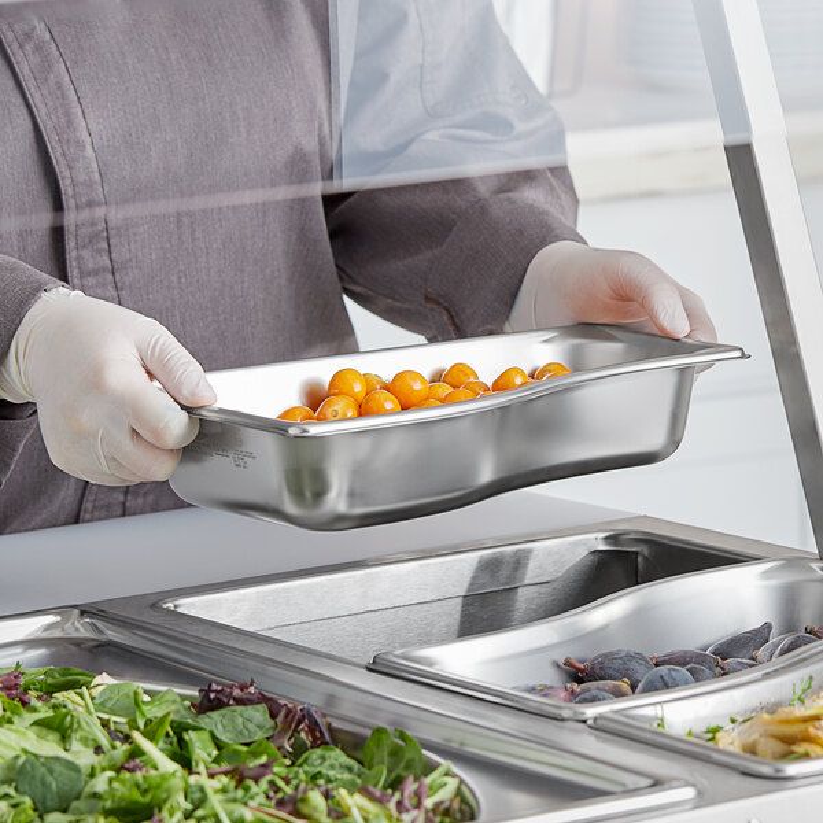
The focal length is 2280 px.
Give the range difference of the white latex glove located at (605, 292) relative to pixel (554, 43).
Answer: around 0.29 m
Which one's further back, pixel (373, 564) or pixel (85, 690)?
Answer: pixel (373, 564)
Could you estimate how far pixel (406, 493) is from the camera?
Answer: around 1.25 m
